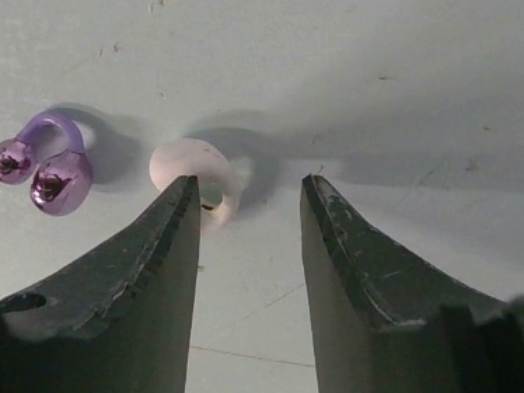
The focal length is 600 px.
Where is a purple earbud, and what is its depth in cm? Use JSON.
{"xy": [62, 178], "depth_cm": 16.0}
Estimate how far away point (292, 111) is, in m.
0.150
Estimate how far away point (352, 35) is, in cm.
13.9
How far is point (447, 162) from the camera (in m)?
0.145
